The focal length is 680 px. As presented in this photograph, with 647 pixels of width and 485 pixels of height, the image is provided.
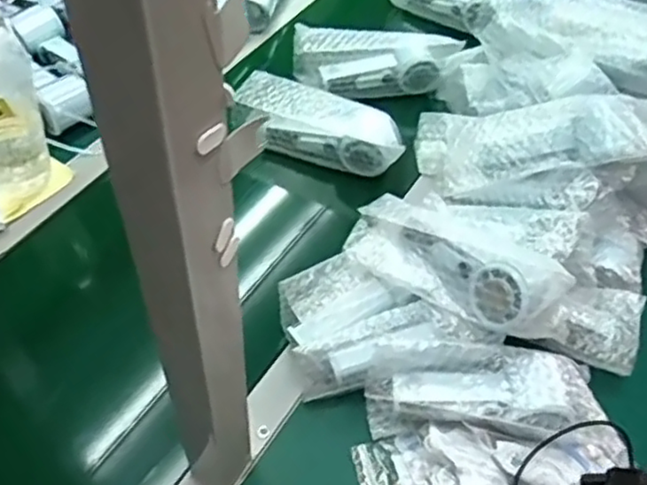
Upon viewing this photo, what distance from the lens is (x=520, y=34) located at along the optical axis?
0.793 m

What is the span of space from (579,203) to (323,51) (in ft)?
1.216

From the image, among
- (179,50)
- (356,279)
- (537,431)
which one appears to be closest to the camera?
(179,50)

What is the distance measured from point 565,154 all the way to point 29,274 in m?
0.591

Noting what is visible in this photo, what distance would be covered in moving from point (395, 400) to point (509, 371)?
0.331ft

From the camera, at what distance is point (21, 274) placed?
755mm

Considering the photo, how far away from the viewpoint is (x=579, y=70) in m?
0.725

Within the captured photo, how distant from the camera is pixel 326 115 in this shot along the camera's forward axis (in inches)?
30.67

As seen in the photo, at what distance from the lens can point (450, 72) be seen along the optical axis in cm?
84.9

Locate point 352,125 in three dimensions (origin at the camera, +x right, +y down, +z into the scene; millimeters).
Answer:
(33, -135, 779)

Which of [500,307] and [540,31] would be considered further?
[540,31]

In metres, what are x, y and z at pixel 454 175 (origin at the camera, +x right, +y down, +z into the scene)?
(0.141, -0.072, 0.727)

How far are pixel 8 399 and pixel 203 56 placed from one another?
66.0 cm

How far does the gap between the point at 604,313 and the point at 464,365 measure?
163mm

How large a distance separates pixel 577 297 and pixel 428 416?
0.191 metres

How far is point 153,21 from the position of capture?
0.710 ft

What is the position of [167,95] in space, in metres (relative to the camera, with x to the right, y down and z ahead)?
(-0.055, -0.052, 0.239)

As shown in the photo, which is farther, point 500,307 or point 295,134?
point 295,134

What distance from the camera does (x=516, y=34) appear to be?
793 mm

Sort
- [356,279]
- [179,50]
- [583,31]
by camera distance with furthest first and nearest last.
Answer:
[583,31] → [356,279] → [179,50]

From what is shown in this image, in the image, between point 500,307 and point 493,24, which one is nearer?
point 500,307

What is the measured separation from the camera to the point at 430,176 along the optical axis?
2.645 ft

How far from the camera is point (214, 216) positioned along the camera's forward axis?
12.50 inches
